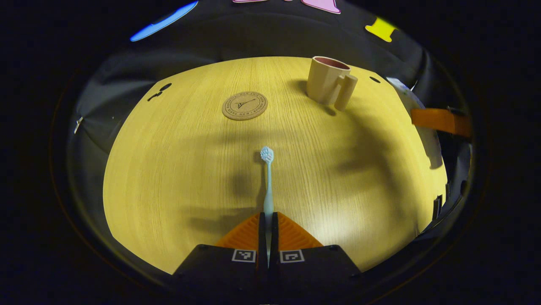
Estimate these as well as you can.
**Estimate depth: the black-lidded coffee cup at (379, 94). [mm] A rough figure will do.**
can't see any black-lidded coffee cup

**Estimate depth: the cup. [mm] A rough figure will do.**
195 mm

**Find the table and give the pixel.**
(169, 169)

